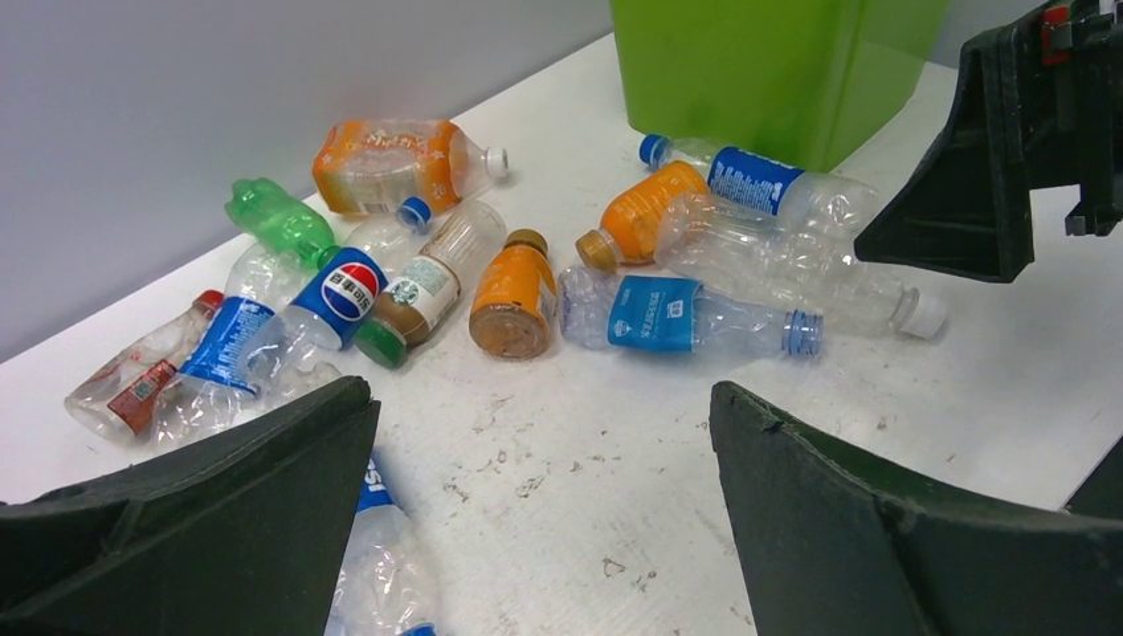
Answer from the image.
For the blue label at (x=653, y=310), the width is 6 cm.
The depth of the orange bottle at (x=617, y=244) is 49 cm.
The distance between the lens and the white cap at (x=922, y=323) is 41 cm.
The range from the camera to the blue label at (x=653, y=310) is 43 cm.
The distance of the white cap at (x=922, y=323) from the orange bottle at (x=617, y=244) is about 24 cm.
